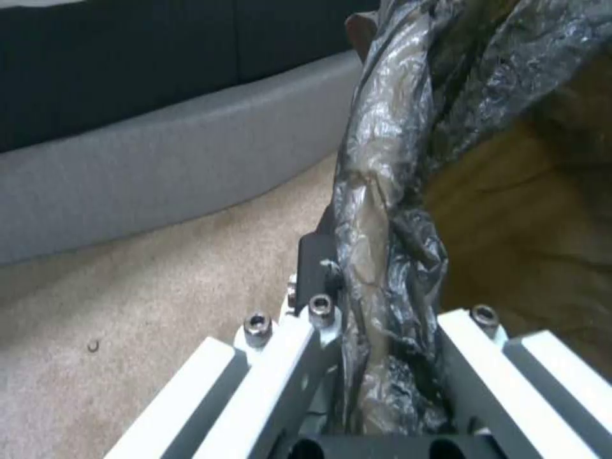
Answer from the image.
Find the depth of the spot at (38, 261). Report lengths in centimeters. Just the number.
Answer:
50.4
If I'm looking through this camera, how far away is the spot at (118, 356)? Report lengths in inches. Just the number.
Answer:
17.0
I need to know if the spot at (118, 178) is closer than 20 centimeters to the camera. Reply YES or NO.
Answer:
NO.
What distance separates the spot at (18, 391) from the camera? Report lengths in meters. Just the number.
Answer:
0.395
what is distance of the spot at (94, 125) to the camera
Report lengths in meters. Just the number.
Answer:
0.431
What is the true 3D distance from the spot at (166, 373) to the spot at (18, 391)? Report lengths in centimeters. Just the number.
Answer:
18.2
